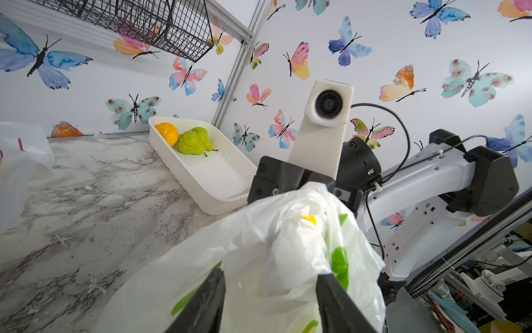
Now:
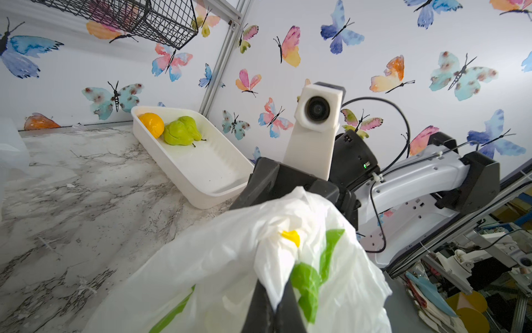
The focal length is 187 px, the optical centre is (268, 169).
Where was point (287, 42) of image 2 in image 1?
[296, 57]
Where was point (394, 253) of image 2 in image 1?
[412, 265]
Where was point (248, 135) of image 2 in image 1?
[257, 147]
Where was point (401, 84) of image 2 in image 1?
[412, 92]
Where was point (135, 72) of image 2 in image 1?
[153, 86]
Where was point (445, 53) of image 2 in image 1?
[456, 61]
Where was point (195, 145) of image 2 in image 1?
[206, 155]
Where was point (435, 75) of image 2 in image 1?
[447, 83]
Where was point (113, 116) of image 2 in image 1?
[131, 126]
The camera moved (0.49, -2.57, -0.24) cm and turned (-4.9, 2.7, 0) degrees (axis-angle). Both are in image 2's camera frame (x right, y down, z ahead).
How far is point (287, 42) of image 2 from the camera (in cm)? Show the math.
In image 1: (296, 57)
Lens distortion: small, but non-square pixels can throw off triangulation
Depth ≈ 68.6 cm
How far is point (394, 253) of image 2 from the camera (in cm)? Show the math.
In image 1: (412, 265)
Lens distortion: small, but non-square pixels can throw off triangulation
Depth ≈ 40.2 cm
